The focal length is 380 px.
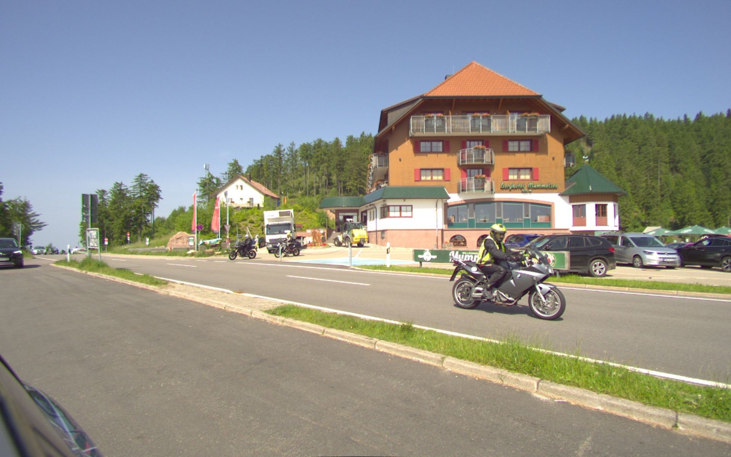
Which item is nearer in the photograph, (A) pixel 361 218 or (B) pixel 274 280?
(B) pixel 274 280

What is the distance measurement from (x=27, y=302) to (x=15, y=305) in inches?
11.0

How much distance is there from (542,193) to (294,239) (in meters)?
26.6

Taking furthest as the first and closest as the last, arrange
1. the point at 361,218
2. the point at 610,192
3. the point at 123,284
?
the point at 361,218 > the point at 610,192 > the point at 123,284

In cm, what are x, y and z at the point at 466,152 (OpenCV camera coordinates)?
(1078, -736, 3853)

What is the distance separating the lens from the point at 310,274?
593 inches

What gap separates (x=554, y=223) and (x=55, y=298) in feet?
134

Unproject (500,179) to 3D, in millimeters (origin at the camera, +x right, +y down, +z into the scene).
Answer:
(14615, -4831, 39408)

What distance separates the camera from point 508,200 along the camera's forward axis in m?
39.4

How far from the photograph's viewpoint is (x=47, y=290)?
1101 cm

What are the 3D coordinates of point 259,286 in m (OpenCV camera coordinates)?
(-2.97, 1.68, 11.18)

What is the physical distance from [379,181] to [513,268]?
38.8 metres

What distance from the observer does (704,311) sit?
7.12m

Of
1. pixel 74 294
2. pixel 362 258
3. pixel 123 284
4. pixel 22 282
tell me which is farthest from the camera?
pixel 362 258

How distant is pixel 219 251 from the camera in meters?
37.1

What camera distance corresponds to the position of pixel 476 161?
3832 centimetres

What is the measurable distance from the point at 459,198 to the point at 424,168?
15.2 ft

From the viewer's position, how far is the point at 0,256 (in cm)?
1929

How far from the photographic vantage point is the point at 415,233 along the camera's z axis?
38102mm

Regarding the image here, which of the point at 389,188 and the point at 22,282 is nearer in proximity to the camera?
the point at 22,282

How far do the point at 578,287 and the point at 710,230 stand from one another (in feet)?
114

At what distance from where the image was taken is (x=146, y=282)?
38.3 feet

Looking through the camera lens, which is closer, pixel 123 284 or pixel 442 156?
pixel 123 284
